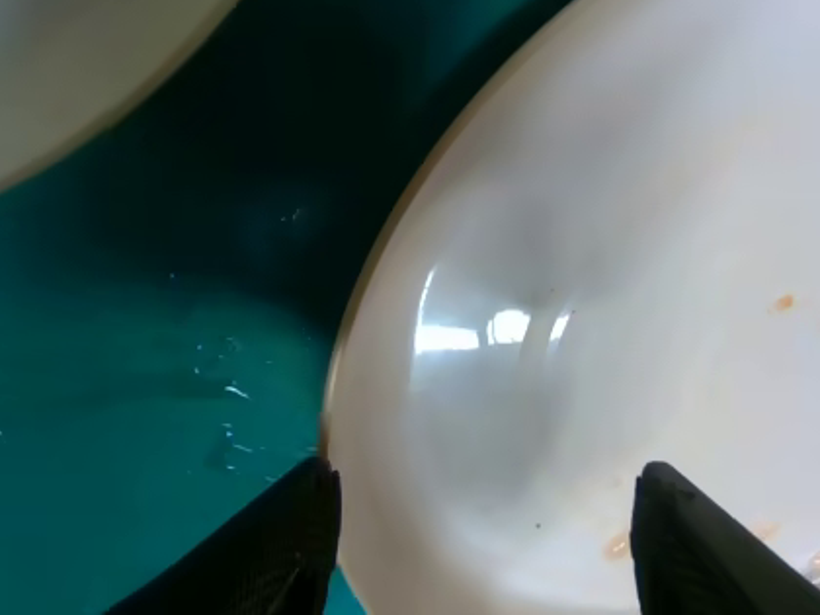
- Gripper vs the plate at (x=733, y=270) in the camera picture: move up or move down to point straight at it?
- Up
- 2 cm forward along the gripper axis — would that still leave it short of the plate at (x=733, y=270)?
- Yep
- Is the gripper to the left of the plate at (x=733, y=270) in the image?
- Yep
